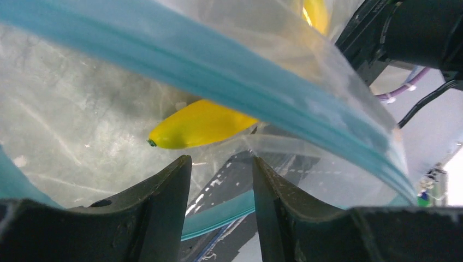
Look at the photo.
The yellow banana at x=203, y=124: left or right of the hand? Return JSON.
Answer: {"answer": "left"}
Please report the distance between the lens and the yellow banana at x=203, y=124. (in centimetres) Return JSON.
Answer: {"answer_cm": 15.6}
